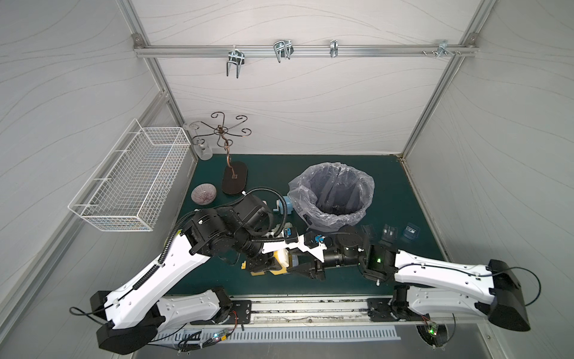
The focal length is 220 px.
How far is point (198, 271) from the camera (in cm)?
42.7
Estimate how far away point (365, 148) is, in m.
1.250
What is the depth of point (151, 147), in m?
0.822
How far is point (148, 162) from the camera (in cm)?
77.3
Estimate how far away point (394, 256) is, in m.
0.535
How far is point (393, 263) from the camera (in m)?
0.525
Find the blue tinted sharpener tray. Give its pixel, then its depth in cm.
(411, 229), 94.9 cm
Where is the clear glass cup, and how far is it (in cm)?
(201, 148), 98.7 cm
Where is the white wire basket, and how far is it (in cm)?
(129, 191), 69.7 cm
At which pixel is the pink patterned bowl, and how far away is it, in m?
(203, 194), 1.047 m
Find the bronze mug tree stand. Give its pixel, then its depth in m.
(235, 174), 1.113 m
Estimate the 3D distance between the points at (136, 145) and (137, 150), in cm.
1.6
